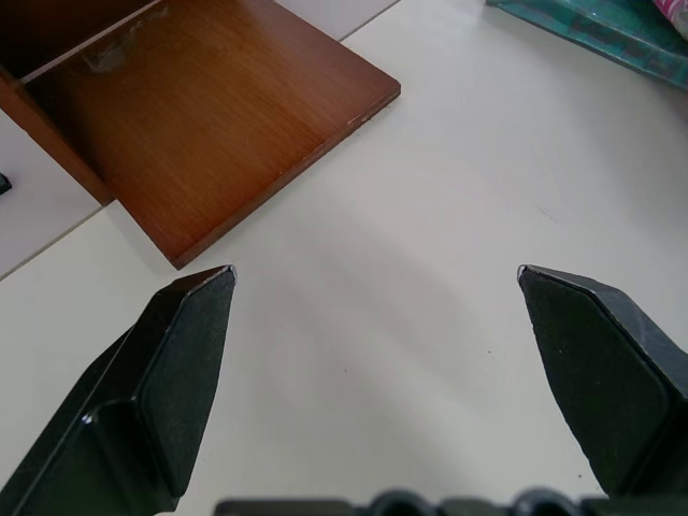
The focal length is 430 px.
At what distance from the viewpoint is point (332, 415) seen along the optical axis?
0.179 meters

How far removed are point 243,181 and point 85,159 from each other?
0.096m

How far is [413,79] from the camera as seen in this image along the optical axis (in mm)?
267

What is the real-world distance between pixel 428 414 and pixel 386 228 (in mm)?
94

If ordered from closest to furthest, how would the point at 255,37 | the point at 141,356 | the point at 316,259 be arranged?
the point at 141,356, the point at 316,259, the point at 255,37

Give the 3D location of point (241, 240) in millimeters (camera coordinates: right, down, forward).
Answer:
(-55, -10, 227)

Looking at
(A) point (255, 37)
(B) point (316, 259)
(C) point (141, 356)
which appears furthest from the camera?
(A) point (255, 37)

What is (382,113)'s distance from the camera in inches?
10.12

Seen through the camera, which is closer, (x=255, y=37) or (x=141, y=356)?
(x=141, y=356)

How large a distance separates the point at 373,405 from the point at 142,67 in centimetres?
25.5

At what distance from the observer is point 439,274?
207 millimetres

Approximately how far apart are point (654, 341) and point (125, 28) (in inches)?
13.38

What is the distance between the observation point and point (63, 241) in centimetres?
23.6

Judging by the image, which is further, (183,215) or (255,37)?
(255,37)

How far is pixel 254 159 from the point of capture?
0.781ft

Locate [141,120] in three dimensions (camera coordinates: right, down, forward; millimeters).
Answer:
(-122, -84, 254)

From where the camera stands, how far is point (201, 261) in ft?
0.729

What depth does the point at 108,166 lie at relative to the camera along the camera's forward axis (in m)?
0.240

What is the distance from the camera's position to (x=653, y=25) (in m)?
0.241

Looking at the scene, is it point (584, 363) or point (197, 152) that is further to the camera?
point (197, 152)

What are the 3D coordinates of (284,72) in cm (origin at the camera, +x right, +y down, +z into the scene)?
(-3.8, -11.8, 26.6)

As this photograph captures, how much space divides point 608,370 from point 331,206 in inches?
6.95

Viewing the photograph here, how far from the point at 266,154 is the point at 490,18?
0.183 m
